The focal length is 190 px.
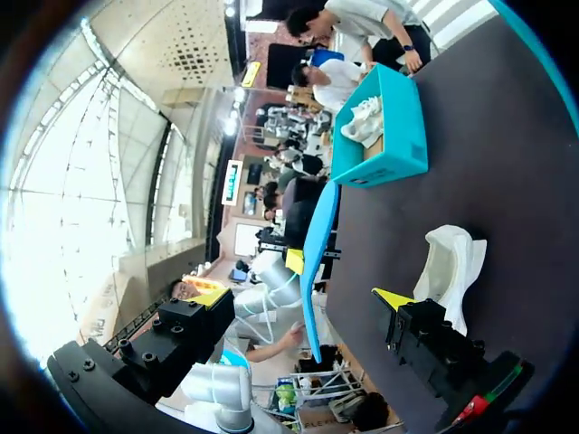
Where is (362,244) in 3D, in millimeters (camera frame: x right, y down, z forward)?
(227, 84, 694)

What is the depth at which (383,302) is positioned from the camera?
3.51 inches

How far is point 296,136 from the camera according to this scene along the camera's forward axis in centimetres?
476.4

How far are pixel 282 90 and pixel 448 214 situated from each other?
21.367ft

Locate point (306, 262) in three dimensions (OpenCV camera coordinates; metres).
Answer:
(0.005, 0.048, 0.222)

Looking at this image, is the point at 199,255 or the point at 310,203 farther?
the point at 199,255

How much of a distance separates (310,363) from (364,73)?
3456 millimetres

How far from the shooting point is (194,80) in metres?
4.05

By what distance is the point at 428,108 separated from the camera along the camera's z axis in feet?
1.16

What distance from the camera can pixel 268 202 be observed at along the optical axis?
2018 mm

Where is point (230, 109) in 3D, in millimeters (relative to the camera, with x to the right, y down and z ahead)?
(-2627, -4116, 5725)

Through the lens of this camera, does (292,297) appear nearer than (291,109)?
Yes

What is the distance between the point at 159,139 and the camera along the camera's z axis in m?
4.37

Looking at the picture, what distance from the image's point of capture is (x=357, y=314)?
0.63 m

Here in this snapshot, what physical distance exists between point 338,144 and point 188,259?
711.8cm

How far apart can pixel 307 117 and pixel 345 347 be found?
4.66m

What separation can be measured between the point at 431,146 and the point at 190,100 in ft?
21.66

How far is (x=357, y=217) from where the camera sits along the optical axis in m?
0.75

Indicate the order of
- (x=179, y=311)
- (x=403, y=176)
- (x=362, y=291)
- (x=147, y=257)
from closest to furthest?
(x=179, y=311) → (x=403, y=176) → (x=362, y=291) → (x=147, y=257)

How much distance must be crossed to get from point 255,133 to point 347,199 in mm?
6745

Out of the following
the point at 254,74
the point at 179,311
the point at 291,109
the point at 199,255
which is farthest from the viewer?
the point at 199,255

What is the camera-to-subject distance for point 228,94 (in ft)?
17.23

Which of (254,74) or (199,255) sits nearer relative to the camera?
(254,74)
